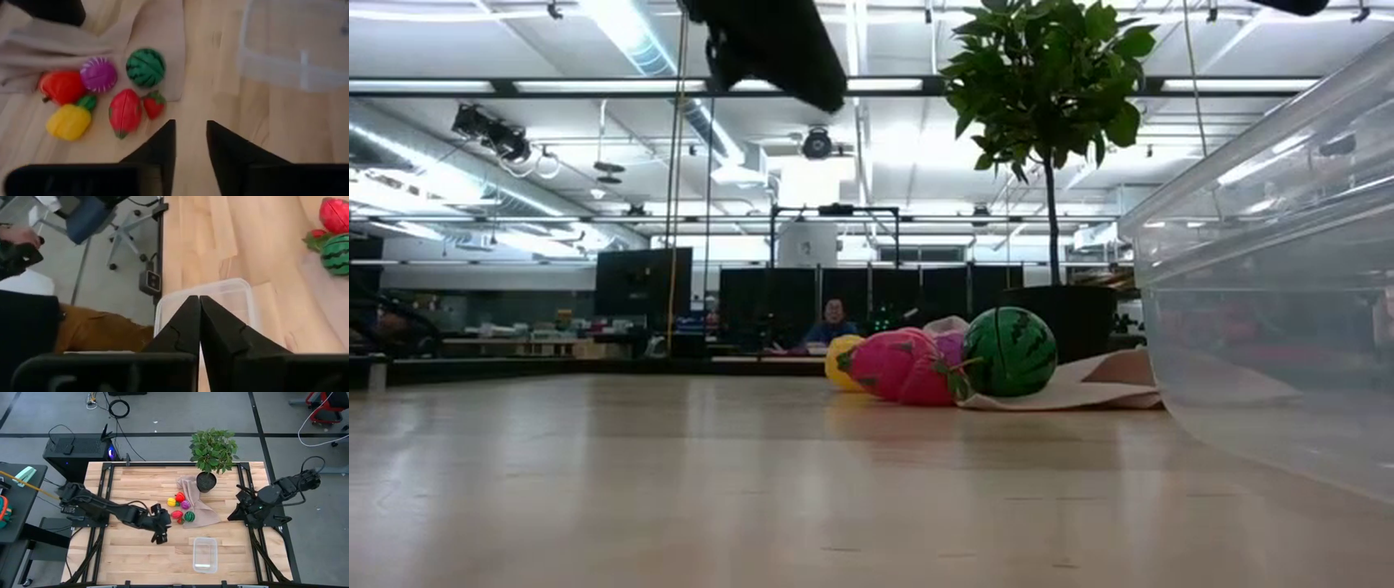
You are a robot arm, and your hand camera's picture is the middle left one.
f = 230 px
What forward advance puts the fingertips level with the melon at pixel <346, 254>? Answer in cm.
Approx. 19.5 centimeters.
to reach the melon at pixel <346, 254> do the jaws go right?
Yes.
